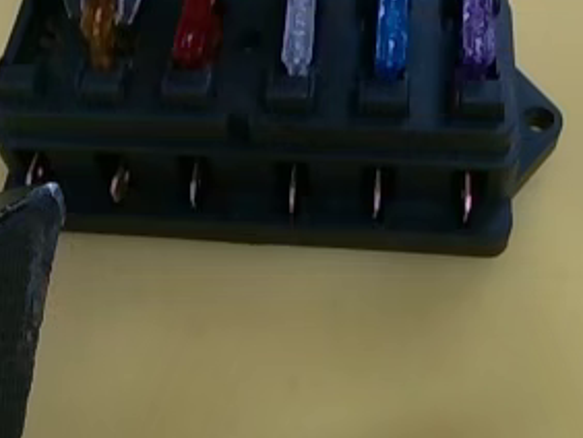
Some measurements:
(1) So how far away from us is the fuse box at x=265, y=116 in this picture, in millimeters?
Solution: 138 millimeters
(2) Can you tell if the spot at pixel x=478, y=277 is more than 200 millimeters away from the camera? Answer yes or no.
Solution: no
(3) What's the z-distance of the spot at pixel x=273, y=42 from the camera, in millimeters?
Solution: 145 millimeters
(4) How far is it from the fuse box at x=265, y=116 over to the spot at pixel x=397, y=263, in millimeters?
Solution: 42 millimeters
(5) What margin of depth does the spot at pixel x=397, y=263 have over the spot at pixel x=5, y=201, in millimeters?
Solution: 71 millimeters
(6) The spot at pixel x=273, y=42 is how far from the spot at pixel x=54, y=160, in millimeters?
Solution: 47 millimeters
(7) Could you work out the distance between the spot at pixel x=478, y=277 and the spot at pixel x=379, y=170, in millimeters?
Solution: 30 millimeters
(8) Give an estimate of the distance between the spot at pixel x=5, y=201 and the spot at pixel x=191, y=110. Measure in millimeters.
Solution: 55 millimeters
